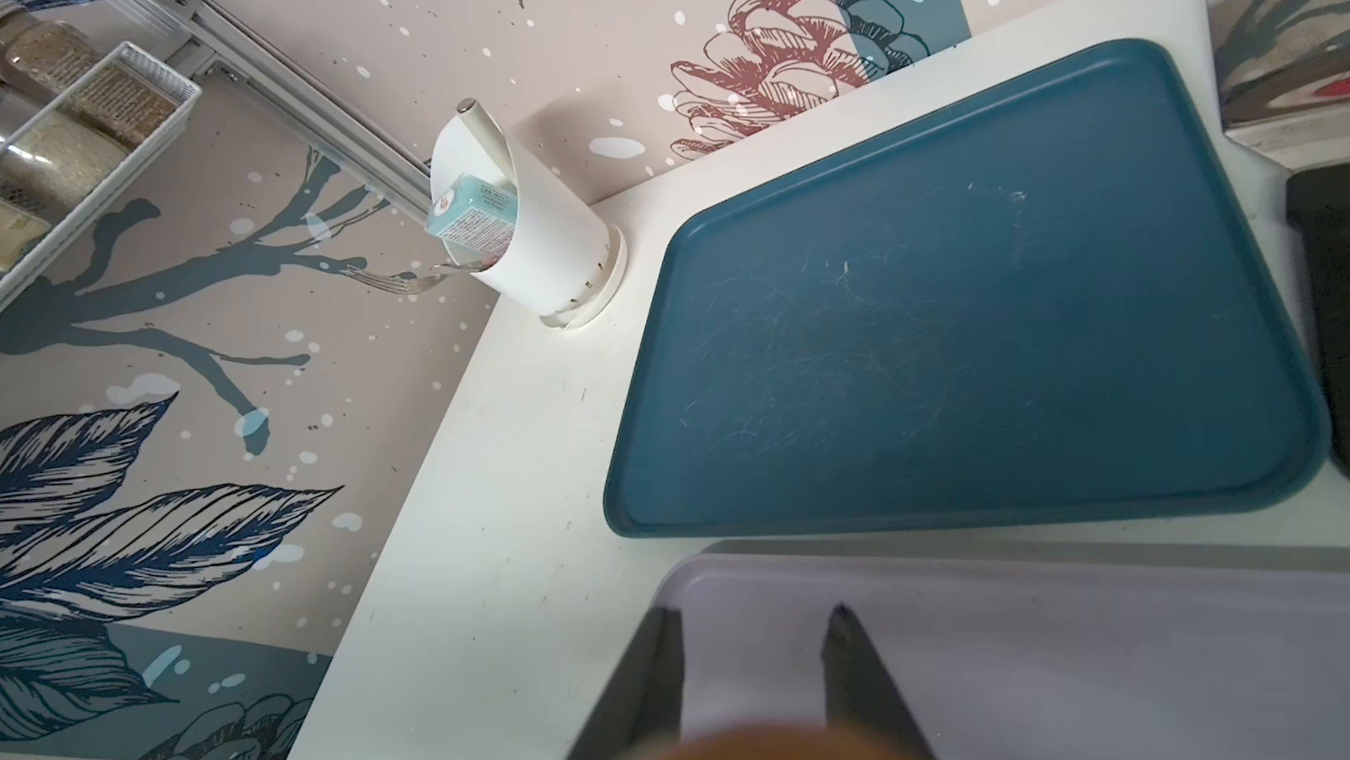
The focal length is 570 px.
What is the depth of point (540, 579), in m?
0.416
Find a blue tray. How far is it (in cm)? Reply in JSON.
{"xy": [971, 330], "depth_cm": 31.2}
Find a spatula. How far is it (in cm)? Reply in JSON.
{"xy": [1310, 97], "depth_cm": 27.5}
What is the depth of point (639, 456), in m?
0.414
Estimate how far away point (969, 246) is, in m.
0.342
